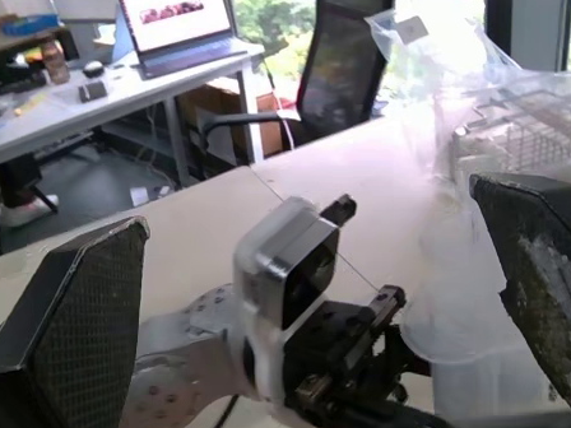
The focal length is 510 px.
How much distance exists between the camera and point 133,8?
1.62 m

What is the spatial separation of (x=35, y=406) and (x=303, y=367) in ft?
0.61

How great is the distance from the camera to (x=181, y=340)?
28.0 centimetres

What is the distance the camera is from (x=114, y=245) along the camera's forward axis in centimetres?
8.9

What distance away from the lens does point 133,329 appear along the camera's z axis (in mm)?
92

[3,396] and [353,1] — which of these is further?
[353,1]

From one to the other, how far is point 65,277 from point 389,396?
21.5 cm

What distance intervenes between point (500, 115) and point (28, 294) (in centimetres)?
57.8

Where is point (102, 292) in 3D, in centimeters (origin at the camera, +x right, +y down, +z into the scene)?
(-2.9, 1.3, 8.0)

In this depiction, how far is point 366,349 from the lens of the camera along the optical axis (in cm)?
24.0

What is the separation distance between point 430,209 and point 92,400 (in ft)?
1.85

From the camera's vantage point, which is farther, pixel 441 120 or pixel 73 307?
pixel 441 120

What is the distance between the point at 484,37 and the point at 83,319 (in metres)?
0.69

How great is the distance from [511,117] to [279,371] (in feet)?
1.45

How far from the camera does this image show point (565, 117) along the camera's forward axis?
532 mm

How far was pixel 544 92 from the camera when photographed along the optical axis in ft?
1.87

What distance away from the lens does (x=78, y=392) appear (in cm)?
7.0

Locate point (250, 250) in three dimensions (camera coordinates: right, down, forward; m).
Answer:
(-0.015, 0.015, 0.212)

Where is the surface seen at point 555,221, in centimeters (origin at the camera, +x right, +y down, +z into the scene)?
(3.9, 0.1, 7.4)

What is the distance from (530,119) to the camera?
54.7 cm

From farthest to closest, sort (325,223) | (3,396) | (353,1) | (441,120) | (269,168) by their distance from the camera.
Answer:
(353,1) > (269,168) > (441,120) > (325,223) > (3,396)

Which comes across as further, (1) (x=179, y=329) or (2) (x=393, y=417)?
(1) (x=179, y=329)

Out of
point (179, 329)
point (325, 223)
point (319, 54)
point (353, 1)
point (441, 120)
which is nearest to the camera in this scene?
point (325, 223)
